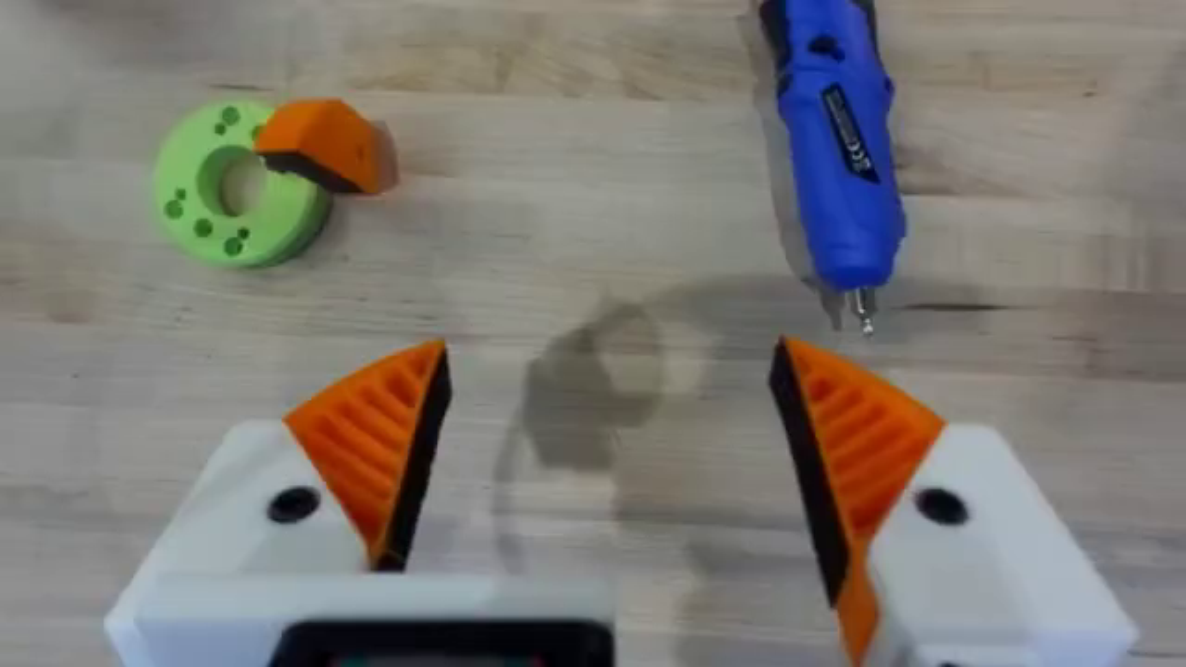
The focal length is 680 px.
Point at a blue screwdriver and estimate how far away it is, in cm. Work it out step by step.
Location: (821, 30)
Opposite edges: (794, 172), (891, 153)
Apparent size = sqrt((891 - 794)^2 + (172 - 153)^2) = 99 px
Real size: about 4.5 cm
Distance = focal length * real size / apparent size = 680 * 4.5 / 99 = 30.9 cm
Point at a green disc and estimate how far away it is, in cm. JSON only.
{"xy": [256, 238], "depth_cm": 35.3}
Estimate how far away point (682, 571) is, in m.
0.36
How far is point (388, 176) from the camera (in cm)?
37.1
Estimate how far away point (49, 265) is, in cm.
38.0
